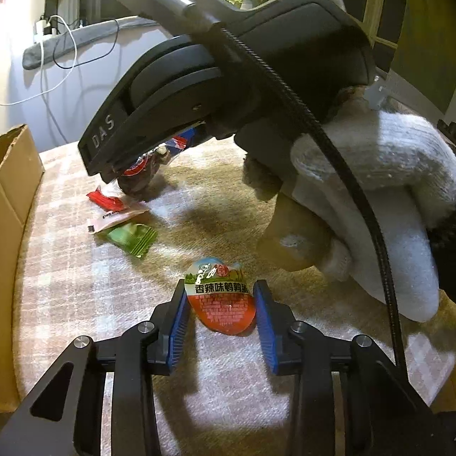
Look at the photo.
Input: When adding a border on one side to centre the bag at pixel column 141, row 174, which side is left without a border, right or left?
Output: right
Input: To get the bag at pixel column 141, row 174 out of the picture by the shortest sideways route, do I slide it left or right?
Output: left
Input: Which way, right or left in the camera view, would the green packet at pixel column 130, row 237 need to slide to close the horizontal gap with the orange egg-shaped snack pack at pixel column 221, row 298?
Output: right
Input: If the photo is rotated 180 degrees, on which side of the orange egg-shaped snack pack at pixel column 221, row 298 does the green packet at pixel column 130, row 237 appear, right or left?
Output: right
